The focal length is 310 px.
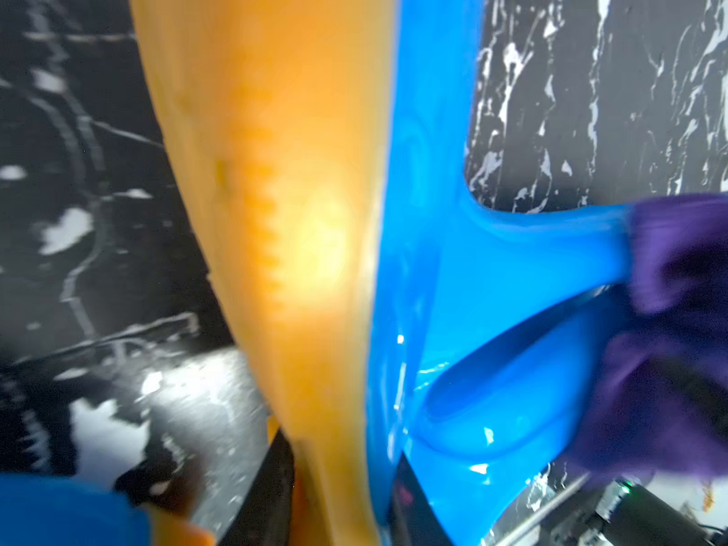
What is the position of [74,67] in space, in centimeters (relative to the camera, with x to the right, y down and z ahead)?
(-7.5, -5.0, 7.1)

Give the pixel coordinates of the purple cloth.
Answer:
(702, 330)

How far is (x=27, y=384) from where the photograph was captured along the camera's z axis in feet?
0.273

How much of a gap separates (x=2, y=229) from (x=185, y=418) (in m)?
0.078

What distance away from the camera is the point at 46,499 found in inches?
2.92

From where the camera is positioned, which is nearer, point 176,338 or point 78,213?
point 78,213

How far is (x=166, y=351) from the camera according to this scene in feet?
0.329

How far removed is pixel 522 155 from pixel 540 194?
2.7 centimetres

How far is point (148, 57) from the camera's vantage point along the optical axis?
0.251 feet

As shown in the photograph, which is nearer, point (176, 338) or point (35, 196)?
point (35, 196)

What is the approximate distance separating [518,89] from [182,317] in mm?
168

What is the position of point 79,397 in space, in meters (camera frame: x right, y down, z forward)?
(-0.093, 0.038, 0.091)

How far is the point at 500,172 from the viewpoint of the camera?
0.153m

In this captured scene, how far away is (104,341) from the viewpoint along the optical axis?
90 mm

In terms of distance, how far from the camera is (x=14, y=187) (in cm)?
7.1

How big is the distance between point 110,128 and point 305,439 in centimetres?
9.3

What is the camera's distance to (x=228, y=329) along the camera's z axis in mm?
109

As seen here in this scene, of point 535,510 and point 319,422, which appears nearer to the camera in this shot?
point 319,422
